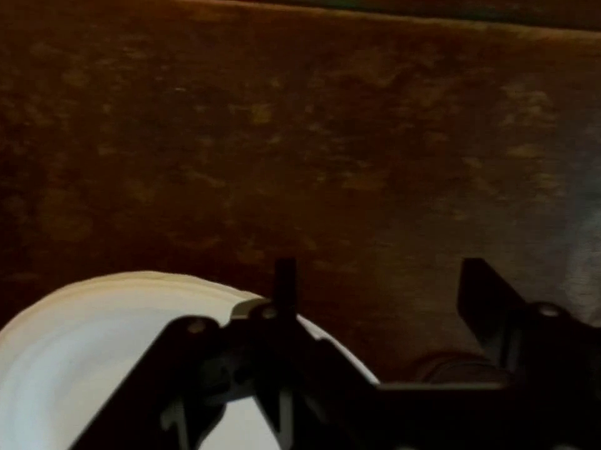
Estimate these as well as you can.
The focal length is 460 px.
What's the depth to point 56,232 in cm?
Around 27.2 centimeters.

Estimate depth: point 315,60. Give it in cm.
The camera is 22.4 centimeters from point 315,60.

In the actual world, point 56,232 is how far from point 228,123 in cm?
Around 12.6 centimeters, point to point.

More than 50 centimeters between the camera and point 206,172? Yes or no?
no

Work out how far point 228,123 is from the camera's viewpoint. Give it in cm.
23.9 centimeters from the camera.

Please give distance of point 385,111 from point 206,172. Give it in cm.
My estimate is 9.9 centimeters.

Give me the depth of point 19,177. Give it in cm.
It's roughly 26.5 centimeters from the lens.

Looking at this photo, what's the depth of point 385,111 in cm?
It's 22.7 centimeters away.

